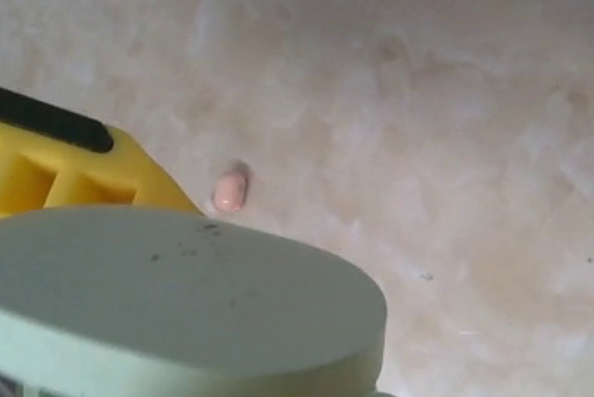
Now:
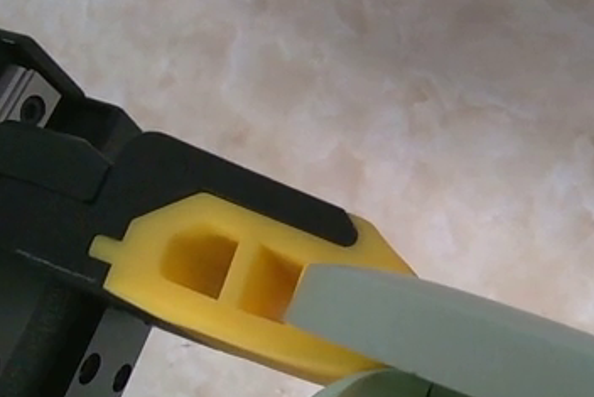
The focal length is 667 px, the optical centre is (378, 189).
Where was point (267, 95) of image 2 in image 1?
[235, 59]
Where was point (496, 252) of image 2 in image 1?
[468, 219]
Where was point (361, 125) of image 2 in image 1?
[330, 88]
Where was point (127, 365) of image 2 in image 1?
moved
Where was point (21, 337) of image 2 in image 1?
moved
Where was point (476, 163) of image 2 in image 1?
[447, 124]
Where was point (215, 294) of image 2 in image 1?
moved
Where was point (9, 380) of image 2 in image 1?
moved
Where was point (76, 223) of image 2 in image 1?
moved
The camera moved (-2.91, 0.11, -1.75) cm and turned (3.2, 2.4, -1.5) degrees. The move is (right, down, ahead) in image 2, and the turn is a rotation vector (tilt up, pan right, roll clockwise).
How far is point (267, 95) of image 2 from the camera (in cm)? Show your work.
Match in image 1: (235, 59)
Lens distortion: small
Without the rotation = (235, 59) rotated by (-3.2, -2.4, 1.5) degrees = (210, 92)
Shift in x = 210 − 267 = -57 px
Pixels from centre = 210 − 378 = -168 px
Depth = (focal length × move right − pixels from centre × move ahead) / shift = (667 × (-2.91) − (-168) × (-1.75)) / (-57) = (-1940.97 − 294) / (-57) = -2234.97 / (-57) = 39.2 cm
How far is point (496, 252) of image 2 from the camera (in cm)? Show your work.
Match in image 1: (468, 219)
Lens distortion: small
Without the rotation = (468, 219) rotated by (-3.2, -2.4, 1.5) degrees = (439, 258)
Shift in x = 439 − 496 = -57 px
Pixels from centre = 439 − 378 = 61 px
Depth = (focal length × move right − pixels from centre × move ahead) / shift = (667 × (-2.91) − 61 × (-1.75)) / (-57) = (-1940.97 − (-106.75)) / (-57) = -1834.22 / (-57) = 32.2 cm
